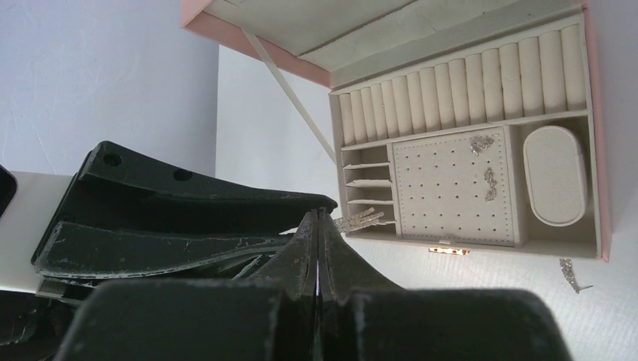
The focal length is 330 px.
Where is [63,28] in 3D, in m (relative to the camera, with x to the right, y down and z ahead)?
(-0.414, -0.245, 0.515)

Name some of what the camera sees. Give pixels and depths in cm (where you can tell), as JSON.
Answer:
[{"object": "open pink box", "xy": [596, 150], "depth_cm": 21.2}, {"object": "small silver earring", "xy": [360, 221]}]

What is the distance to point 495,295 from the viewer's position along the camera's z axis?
0.106 feet

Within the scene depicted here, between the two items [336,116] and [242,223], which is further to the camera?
[336,116]

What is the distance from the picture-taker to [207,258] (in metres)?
0.145

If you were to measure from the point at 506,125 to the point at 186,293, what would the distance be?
0.274m

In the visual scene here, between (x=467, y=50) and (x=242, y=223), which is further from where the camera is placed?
(x=467, y=50)

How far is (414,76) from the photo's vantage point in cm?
30.7

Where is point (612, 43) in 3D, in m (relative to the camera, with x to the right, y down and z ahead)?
(0.236, -0.111, 0.261)

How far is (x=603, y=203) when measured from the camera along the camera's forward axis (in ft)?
0.716

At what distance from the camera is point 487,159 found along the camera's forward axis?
26.5 cm

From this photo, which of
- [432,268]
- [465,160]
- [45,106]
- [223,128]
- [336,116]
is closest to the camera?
[465,160]

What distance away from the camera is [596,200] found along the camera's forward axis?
0.213 meters

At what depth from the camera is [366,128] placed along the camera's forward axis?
35.1 centimetres

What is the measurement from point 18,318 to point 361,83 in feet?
1.019

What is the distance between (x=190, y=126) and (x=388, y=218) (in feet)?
1.766

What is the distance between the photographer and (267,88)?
56.1 cm

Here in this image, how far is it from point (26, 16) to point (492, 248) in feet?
2.266
